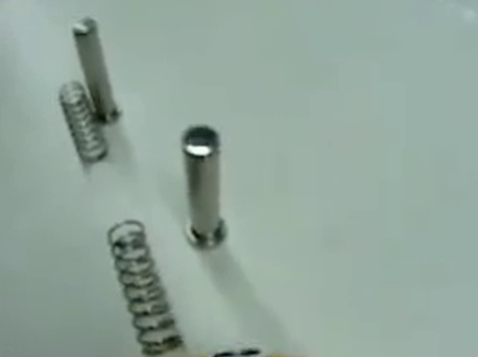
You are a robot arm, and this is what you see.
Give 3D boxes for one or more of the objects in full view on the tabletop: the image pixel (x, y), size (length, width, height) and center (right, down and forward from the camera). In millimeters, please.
1. silver metal pin: [201, 145]; [12, 11, 59]; [-12, 7, 138] mm

